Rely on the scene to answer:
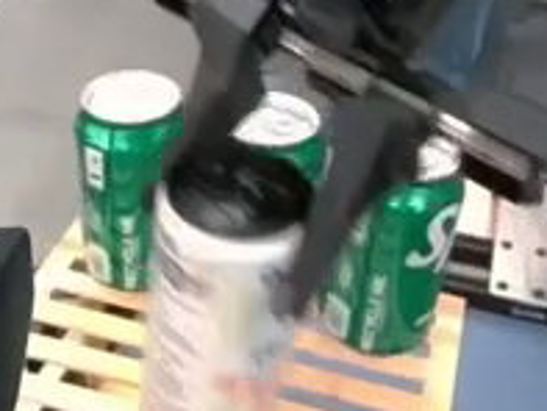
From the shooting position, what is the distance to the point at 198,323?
12.80 inches

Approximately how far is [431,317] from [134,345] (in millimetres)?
167

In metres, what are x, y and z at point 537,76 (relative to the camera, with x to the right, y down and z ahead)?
(0.752, -0.375, 2.604)

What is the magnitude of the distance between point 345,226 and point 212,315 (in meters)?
0.056

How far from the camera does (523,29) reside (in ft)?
9.360

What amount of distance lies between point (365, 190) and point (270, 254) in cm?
4.0

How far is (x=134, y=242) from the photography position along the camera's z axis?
511mm

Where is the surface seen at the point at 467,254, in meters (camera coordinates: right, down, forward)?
(0.173, 0.042, 0.832)

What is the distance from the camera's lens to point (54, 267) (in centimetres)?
55.7

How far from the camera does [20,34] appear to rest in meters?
2.656

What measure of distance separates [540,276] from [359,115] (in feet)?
1.729

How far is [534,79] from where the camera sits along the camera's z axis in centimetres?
260.4

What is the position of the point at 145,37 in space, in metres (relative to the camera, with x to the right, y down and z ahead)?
(-0.392, -0.513, 2.687)

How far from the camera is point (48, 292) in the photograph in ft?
1.776

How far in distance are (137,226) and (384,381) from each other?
0.539 feet

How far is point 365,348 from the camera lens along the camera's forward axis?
0.508 m

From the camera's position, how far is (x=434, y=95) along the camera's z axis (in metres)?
0.317
